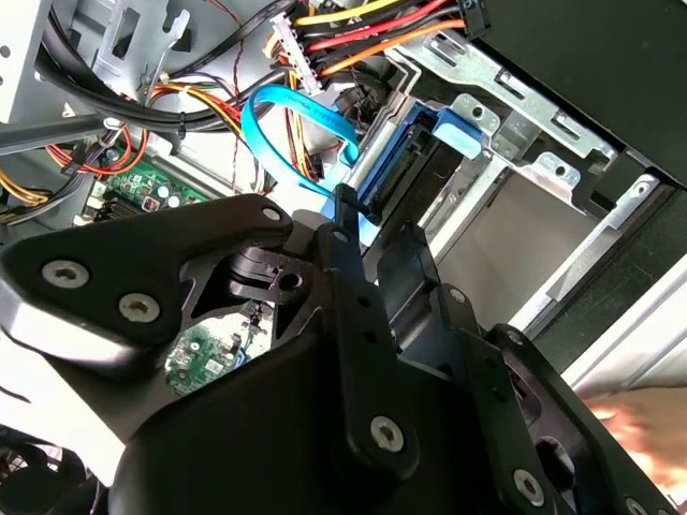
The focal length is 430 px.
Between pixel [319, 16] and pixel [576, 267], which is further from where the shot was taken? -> Pixel [576, 267]
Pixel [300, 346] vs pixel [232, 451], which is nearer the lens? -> Pixel [232, 451]
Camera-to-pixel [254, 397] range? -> 6.8 cm
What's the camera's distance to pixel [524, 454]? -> 7.4 cm
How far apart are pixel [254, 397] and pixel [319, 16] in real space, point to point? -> 10.2 cm
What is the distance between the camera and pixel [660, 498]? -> 8.5 cm
